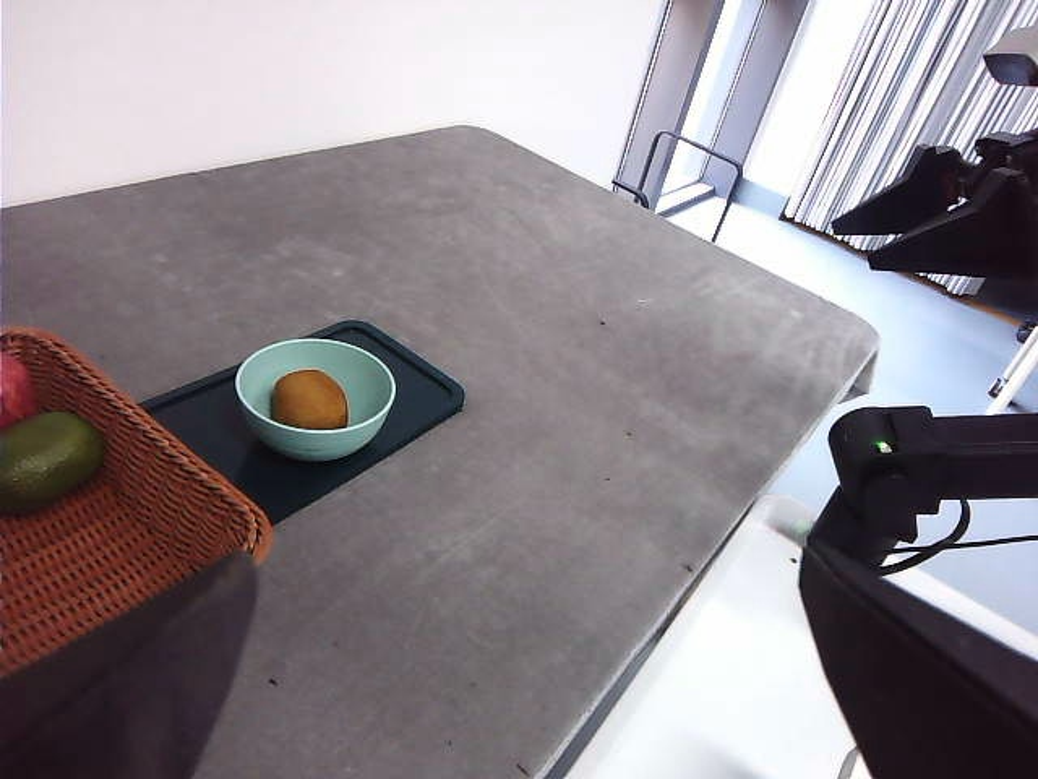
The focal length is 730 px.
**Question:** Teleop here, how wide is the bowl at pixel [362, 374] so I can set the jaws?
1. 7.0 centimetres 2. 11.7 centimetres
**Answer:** 2.

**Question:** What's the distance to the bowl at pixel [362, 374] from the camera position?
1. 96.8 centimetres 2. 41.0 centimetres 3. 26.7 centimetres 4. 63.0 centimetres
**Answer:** 4.

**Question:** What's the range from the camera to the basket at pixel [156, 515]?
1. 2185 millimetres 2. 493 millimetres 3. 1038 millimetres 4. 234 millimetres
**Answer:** 2.

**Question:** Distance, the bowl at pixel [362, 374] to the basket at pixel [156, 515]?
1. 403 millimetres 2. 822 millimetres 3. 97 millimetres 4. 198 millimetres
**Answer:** 4.

